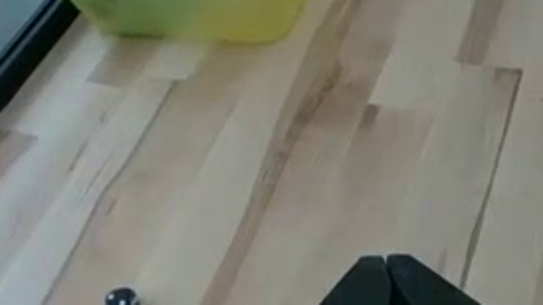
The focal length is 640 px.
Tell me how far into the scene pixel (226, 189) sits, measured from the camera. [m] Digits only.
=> 0.390
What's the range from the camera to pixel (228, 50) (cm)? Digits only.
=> 46.8
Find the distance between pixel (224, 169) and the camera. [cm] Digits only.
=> 39.9
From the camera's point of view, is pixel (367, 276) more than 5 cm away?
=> Yes
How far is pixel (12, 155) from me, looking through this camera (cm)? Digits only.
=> 46.1
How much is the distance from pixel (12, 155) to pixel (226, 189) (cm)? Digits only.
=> 16.9
